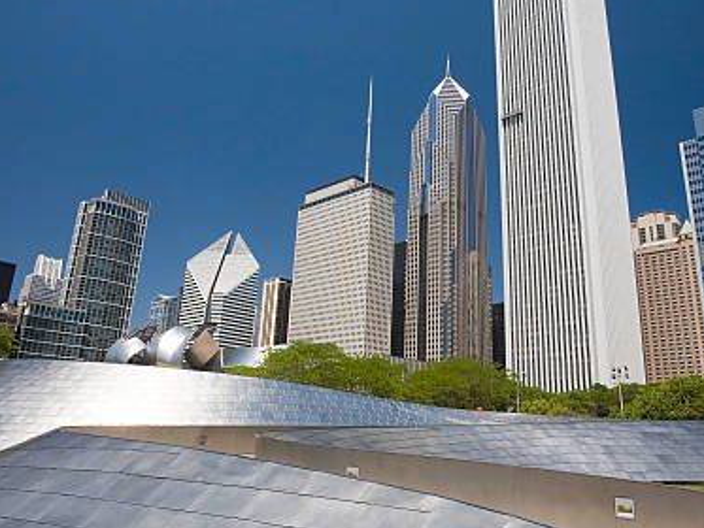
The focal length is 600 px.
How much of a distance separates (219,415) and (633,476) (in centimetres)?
1749

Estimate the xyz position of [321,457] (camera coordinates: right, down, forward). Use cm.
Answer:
(-75, 513, 1647)

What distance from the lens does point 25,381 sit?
28386 mm

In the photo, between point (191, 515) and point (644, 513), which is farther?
point (644, 513)

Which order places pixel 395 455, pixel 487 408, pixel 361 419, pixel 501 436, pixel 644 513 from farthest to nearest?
pixel 487 408
pixel 361 419
pixel 501 436
pixel 395 455
pixel 644 513

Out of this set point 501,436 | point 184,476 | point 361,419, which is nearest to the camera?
point 184,476

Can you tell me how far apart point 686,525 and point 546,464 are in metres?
9.94

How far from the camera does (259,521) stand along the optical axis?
7.75 m

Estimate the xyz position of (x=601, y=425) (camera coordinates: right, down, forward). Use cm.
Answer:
(969, 620, 2294)

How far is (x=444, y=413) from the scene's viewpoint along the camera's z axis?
33106mm

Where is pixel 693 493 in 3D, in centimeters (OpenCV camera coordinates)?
(586, 390, 1012)

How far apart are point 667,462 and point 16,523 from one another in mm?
20893

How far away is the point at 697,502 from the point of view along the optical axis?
10109mm

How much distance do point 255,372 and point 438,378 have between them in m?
19.6

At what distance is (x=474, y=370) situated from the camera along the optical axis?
230 feet

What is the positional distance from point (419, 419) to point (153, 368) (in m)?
13.9

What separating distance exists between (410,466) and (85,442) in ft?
25.0

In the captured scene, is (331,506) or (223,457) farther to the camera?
(223,457)

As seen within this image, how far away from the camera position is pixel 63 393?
90.8ft

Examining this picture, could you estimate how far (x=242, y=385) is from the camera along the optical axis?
3026cm

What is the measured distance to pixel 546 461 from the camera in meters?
20.1

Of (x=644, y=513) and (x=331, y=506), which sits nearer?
(x=331, y=506)

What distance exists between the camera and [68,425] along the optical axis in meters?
26.1
